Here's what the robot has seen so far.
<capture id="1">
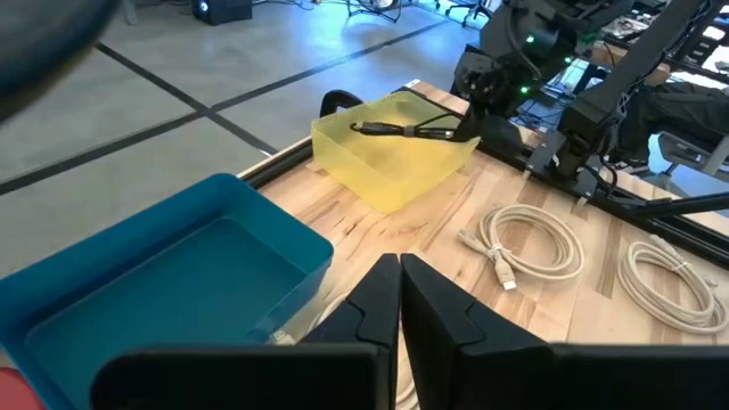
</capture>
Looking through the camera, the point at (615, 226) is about 63.9 centimetres away.
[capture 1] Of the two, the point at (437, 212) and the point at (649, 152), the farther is the point at (649, 152).
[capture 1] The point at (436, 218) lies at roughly 56.8 centimetres from the camera.
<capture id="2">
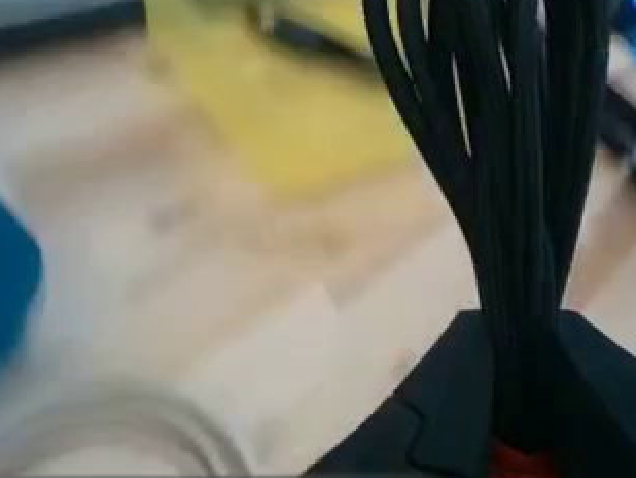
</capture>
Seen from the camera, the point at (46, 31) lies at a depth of 46.0 centimetres.
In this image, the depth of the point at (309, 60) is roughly 53.6 centimetres.
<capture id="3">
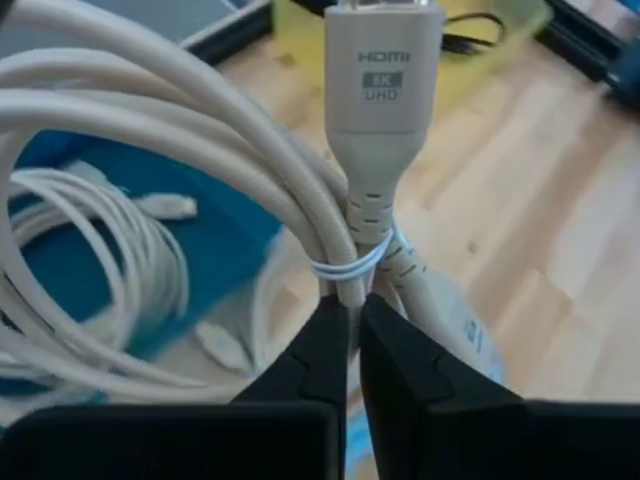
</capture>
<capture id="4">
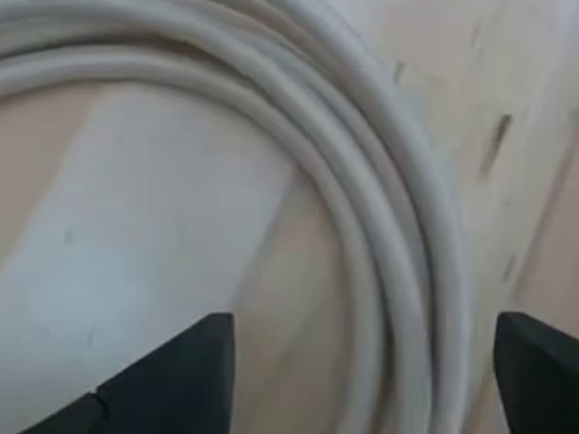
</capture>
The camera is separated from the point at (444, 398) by 12.7 centimetres.
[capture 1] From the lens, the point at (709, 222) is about 68.2 centimetres away.
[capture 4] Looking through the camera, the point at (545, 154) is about 14.0 centimetres away.
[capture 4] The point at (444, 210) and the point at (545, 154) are 2.9 centimetres apart.
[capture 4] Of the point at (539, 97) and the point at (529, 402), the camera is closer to the point at (529, 402).
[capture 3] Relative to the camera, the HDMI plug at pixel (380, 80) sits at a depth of 8.8 centimetres.
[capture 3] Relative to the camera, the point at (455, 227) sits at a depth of 40.6 centimetres.
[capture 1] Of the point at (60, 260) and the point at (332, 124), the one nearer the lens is the point at (60, 260).
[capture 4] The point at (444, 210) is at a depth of 13.3 centimetres.
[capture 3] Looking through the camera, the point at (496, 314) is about 37.5 centimetres away.
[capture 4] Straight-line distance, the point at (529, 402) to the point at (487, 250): 4.9 centimetres.
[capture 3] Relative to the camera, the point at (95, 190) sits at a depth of 30.9 centimetres.
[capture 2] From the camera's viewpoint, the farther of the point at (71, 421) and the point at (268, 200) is the point at (268, 200).
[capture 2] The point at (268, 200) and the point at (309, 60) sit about 15.3 centimetres from each other.
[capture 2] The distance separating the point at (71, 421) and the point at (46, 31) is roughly 25.5 centimetres.
